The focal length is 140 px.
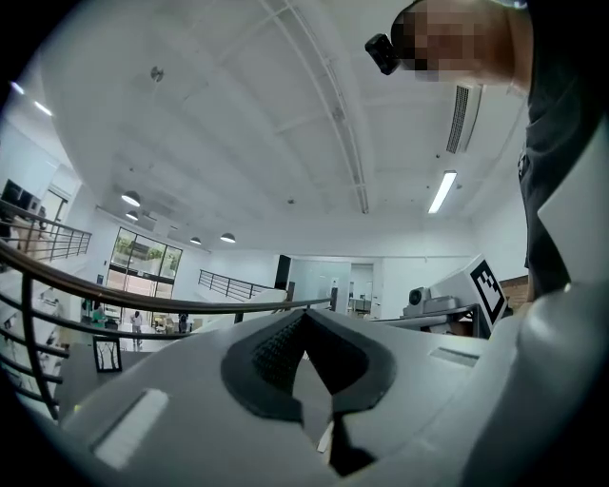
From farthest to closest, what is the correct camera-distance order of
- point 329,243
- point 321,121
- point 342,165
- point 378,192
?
point 329,243
point 378,192
point 342,165
point 321,121

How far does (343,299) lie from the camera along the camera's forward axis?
4.616 m

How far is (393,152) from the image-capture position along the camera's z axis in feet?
6.740

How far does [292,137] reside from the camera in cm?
226.2

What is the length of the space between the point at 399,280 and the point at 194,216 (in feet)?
24.409

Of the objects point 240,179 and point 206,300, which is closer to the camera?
point 240,179

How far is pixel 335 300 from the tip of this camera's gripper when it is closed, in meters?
3.910

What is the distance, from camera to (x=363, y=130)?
1742 mm

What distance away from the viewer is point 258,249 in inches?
195.87

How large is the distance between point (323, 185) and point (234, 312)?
10.518ft

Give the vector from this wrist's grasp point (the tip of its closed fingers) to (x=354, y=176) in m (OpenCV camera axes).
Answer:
(1.016, -1.364, 2.587)

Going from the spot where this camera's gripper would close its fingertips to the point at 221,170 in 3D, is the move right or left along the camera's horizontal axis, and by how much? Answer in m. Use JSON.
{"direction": "left", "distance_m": 2.112}

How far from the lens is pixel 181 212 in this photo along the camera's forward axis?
4.793 m

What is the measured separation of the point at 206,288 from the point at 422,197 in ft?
26.429

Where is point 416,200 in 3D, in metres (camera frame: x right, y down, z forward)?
(2.795, -1.011, 2.984)

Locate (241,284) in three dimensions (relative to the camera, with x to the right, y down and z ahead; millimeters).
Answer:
(-2286, 1613, 4863)

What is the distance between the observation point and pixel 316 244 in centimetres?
421.5

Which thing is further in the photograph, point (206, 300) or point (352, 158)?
point (206, 300)

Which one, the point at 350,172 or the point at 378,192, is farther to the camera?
the point at 378,192

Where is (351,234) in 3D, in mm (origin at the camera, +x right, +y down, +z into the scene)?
(1319, -173, 3877)

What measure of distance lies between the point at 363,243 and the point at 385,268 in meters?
0.853

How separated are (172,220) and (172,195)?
153.5 centimetres

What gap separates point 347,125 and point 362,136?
1.091 feet

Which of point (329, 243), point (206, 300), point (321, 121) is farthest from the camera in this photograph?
point (206, 300)

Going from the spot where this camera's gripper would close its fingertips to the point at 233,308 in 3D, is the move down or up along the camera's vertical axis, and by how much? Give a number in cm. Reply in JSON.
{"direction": "down", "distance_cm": 48.5}

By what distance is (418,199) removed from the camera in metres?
2.925

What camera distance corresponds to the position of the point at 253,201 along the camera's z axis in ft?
14.224
